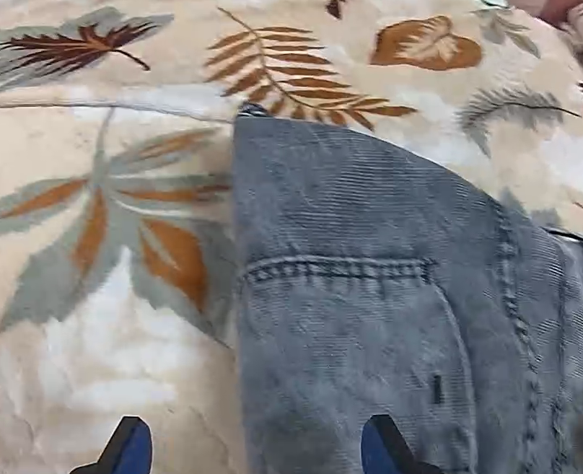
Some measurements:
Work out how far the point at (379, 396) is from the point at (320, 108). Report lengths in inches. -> 8.8
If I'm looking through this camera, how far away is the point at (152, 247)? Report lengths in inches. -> 8.5
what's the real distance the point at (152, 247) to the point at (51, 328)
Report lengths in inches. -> 2.5
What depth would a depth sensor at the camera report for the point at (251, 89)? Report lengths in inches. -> 12.4
